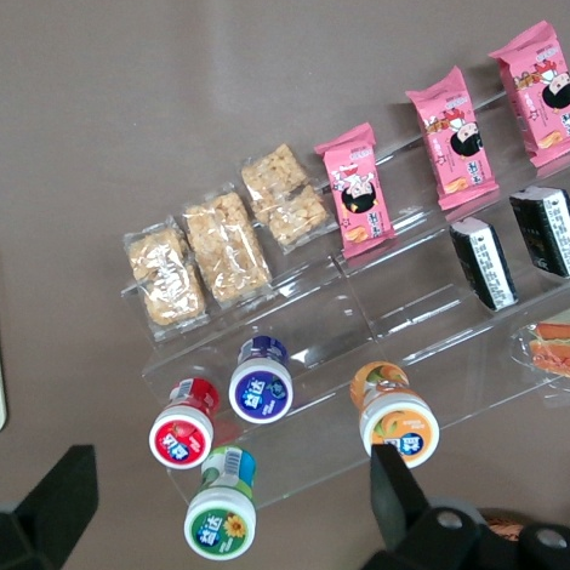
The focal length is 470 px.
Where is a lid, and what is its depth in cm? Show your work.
Position in the image: (220, 524)
Edge pixels: (184, 523), (255, 523)
Size in pixels = 255 − 184 = 71 px
Real size ≈ 5.5 cm
Depth = focal length × real size ÷ size in pixels = 470 × 5.5 ÷ 71 = 36.4 cm
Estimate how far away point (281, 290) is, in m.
0.542
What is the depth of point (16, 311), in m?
0.567
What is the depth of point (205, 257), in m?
0.507
